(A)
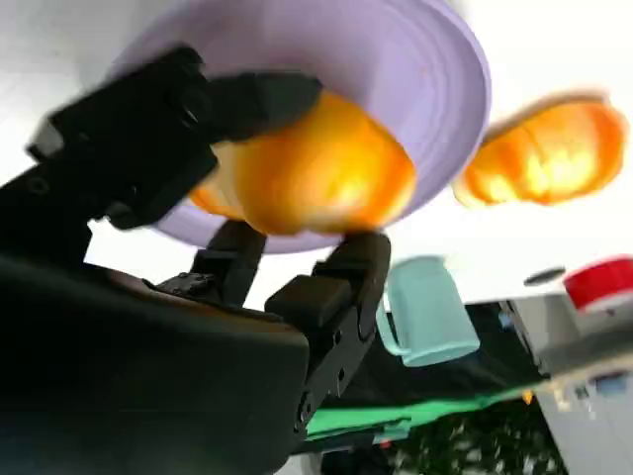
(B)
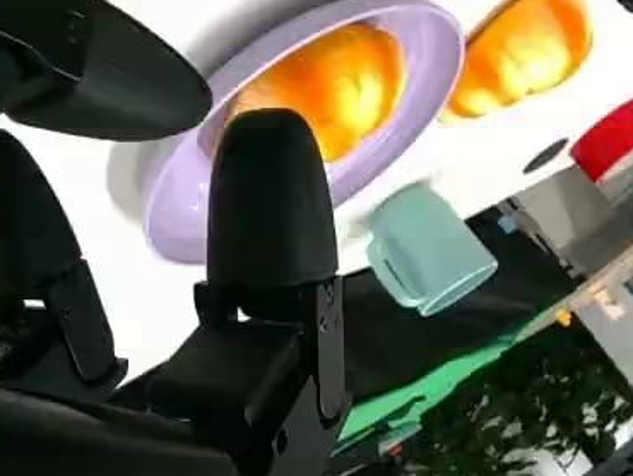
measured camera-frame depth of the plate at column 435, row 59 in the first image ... 7 inches.
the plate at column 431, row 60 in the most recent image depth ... 15 inches.
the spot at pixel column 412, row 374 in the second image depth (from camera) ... 41 inches.
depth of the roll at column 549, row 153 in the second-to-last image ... 9 inches.
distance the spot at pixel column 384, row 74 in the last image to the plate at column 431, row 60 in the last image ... 3 inches.
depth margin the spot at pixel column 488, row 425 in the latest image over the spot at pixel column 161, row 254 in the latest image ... 147 inches.
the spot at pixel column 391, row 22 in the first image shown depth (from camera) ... 6 inches.
